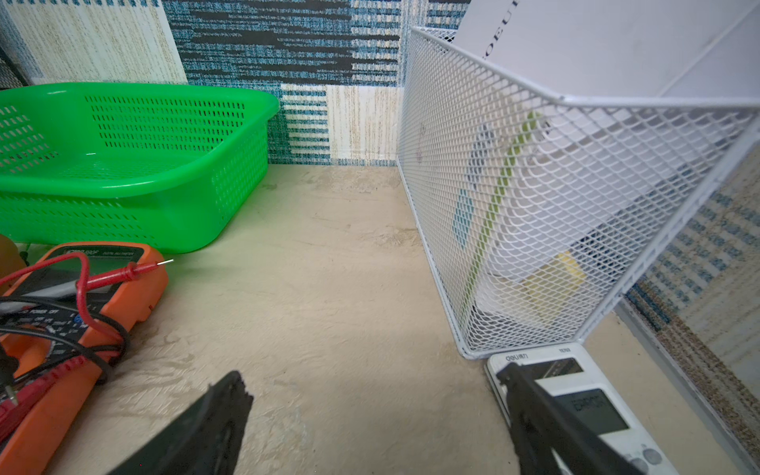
(1) The gripper needs to line up with the orange multimeter; what side-to-side move does that take? Write numbers in words.
Solution: left by eighteen centimetres
(2) The orange multimeter: how far in front of the fingers, along the direction the hand points? Write numbers in words.
Solution: nine centimetres
